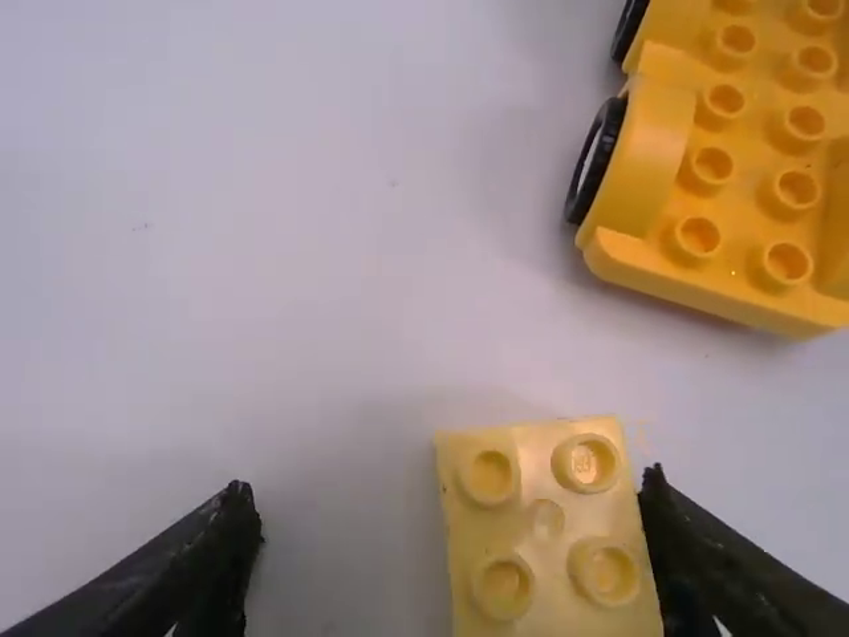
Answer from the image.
Report fingertip-to-yellow block located at (x=544, y=527) range. No need to be exact. Answer in a sentence. Answer: The fingertips are 0.02 m from the yellow block located at (x=544, y=527).
